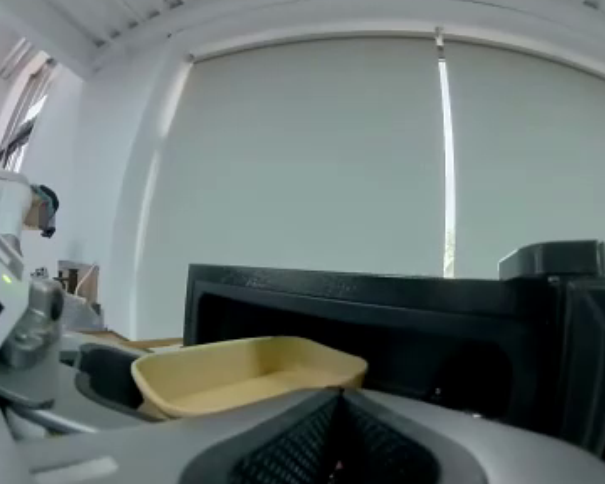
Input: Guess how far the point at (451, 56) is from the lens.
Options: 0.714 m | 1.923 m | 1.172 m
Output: 1.172 m
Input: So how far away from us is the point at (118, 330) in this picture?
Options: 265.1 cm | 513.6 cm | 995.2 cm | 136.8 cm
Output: 136.8 cm
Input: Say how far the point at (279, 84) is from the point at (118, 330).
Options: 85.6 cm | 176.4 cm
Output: 176.4 cm
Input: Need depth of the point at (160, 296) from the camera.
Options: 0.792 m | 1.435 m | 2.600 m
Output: 1.435 m
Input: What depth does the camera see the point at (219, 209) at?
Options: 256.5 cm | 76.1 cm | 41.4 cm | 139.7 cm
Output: 139.7 cm
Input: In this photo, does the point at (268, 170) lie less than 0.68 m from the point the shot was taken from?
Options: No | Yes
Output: No
